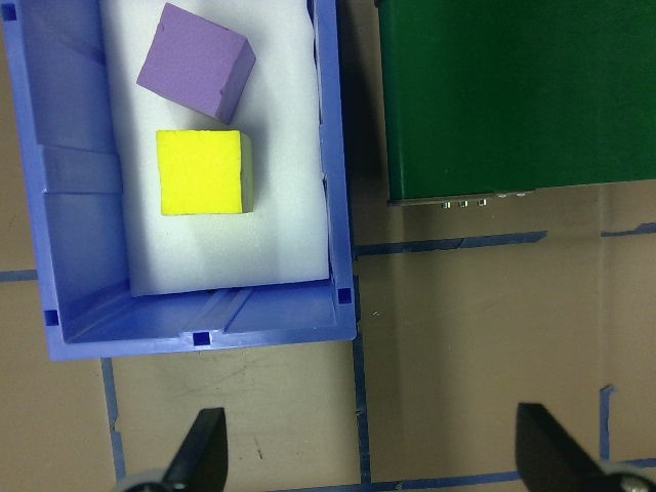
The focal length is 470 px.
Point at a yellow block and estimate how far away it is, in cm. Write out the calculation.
Position in the image: (206, 166)
Endpoints: (204, 131), (205, 213)
Apparent span = sqrt((205 - 204)**2 + (213 - 131)**2) = 82 px
Actual span ~ 5.9 cm
Distance = focal length * actual span / apparent span = 470 * 5.9 / 82 = 33.8 cm
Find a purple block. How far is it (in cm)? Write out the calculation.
Position in the image: (199, 64)
Endpoints: (152, 44), (245, 83)
Apparent span = sqrt((245 - 152)**2 + (83 - 44)**2) = 101 px
Actual span ~ 7.3 cm
Distance = focal length * actual span / apparent span = 470 * 7.3 / 101 = 34.0 cm
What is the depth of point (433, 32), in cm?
35.3
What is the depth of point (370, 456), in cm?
46.9
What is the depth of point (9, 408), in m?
0.456
